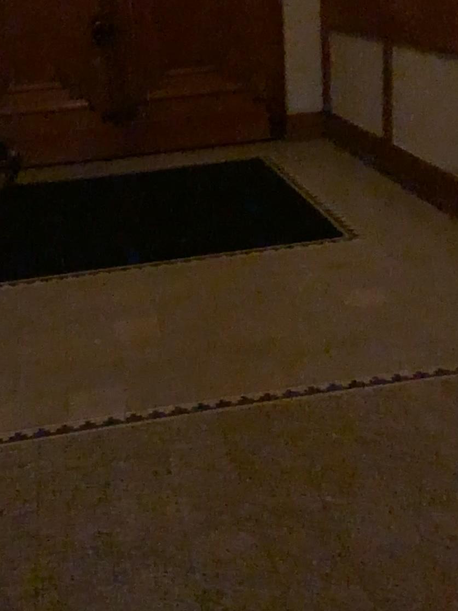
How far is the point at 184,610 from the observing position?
2131mm

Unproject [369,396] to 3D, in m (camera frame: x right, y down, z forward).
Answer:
(0.48, 0.31, 3.03)

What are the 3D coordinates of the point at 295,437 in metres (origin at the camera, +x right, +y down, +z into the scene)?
(0.21, 0.42, 2.82)

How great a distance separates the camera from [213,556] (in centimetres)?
231

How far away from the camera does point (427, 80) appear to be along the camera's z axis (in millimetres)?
4818

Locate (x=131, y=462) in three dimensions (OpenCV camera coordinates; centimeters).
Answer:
(-31, 49, 275)

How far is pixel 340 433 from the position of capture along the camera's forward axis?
282cm

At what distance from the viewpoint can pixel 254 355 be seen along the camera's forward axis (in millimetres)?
3382

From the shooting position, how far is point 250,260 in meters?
4.33

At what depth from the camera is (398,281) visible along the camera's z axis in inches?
156

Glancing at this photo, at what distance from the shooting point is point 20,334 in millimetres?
3707

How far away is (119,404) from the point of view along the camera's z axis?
3101 mm
